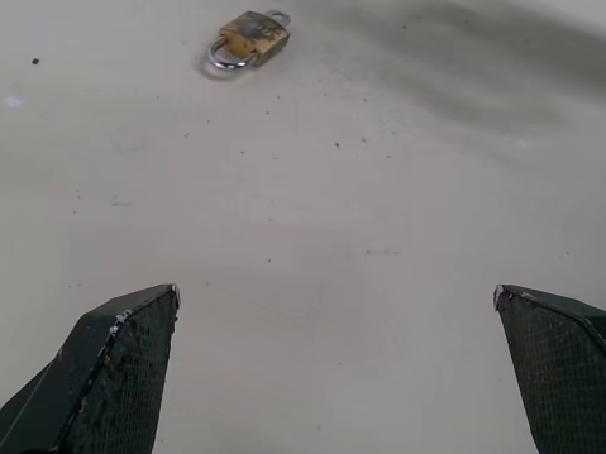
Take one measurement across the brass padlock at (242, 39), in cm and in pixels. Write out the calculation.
Actual span ≈ 3.3 cm
Edge pixels: (216, 41), (289, 38)
Span in the image = √((289 - 216)² + (41 - 38)²) = 73 px
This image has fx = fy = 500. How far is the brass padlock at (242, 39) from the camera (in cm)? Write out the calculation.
Distance = focal length · actual span / span in the image = 500 · 3.3 / 73 = 22.6 cm
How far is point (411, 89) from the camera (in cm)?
22.8
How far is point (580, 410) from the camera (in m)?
0.074
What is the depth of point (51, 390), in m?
0.063
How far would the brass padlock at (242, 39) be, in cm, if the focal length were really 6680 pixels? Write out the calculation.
Distance = focal length · actual span / span in the image = 6680 · 3.3 / 73 = 302.0 cm
